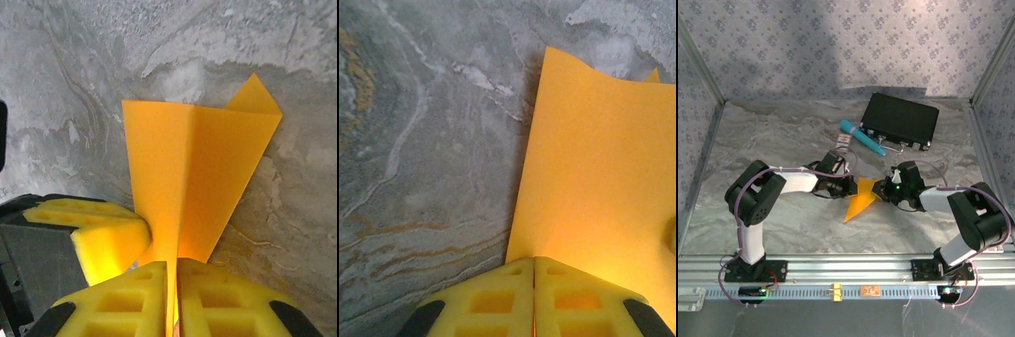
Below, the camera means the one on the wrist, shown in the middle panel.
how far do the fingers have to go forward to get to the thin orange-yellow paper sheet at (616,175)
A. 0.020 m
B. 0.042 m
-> A
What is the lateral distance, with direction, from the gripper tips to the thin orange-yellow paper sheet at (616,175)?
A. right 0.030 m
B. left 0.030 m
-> A
